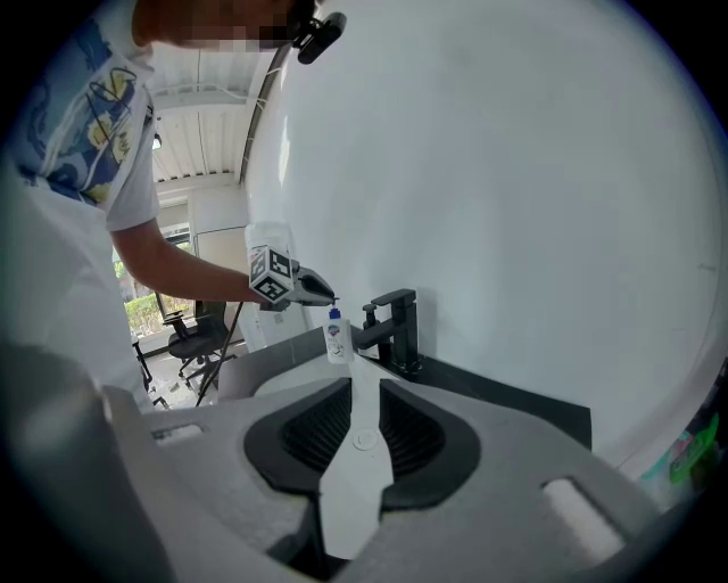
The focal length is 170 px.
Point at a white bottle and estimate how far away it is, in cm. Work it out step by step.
Position in the image: (337, 330)
Endpoints: (334, 307), (341, 363)
Apparent size = √((341 - 334)² + (363 - 307)²) = 56 px
True size ≈ 14.4 cm
Depth = focal length × true size / apparent size = 170 × 14.4 / 56 = 43.7 cm
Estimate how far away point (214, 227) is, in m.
2.240
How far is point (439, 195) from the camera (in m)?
0.302
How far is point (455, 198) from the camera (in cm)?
28.1
